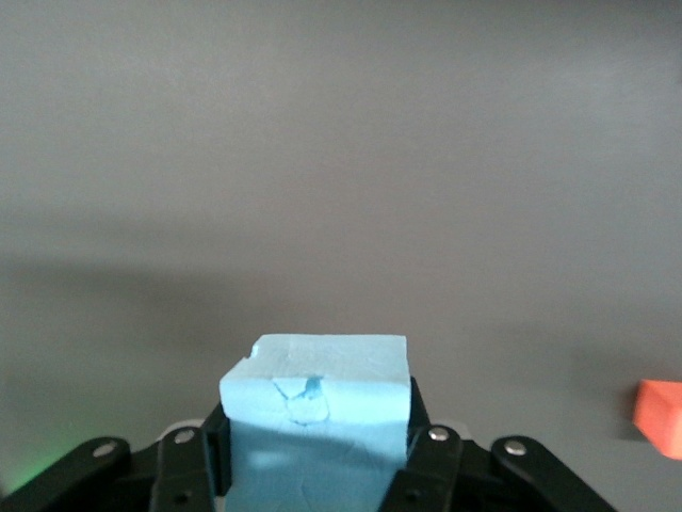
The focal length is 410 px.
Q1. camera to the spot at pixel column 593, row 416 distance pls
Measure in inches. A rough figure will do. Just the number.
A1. 20

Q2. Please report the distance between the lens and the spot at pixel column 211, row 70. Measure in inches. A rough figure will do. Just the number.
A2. 19

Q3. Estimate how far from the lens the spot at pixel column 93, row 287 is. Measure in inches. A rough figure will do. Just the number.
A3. 22

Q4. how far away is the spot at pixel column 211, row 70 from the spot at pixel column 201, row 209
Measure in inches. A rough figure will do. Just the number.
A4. 6

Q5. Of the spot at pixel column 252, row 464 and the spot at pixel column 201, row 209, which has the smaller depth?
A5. spot at pixel column 252, row 464

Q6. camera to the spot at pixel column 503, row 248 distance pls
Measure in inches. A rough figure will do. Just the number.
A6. 19

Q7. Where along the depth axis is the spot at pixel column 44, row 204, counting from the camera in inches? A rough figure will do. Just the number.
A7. 21

